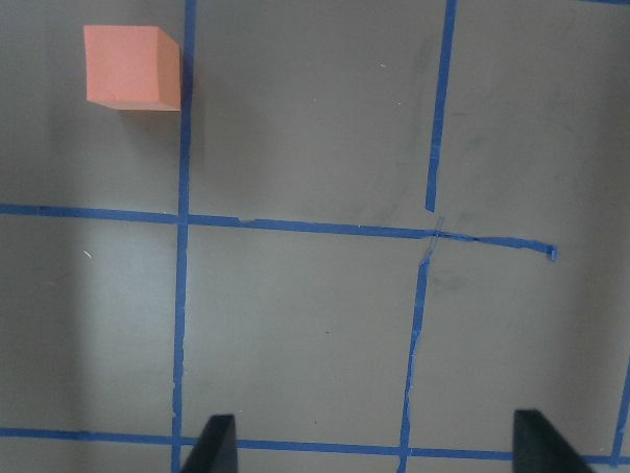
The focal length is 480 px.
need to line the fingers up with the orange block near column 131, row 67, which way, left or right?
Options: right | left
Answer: left
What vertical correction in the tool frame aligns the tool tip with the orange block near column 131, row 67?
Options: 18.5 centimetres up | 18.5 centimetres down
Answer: 18.5 centimetres up
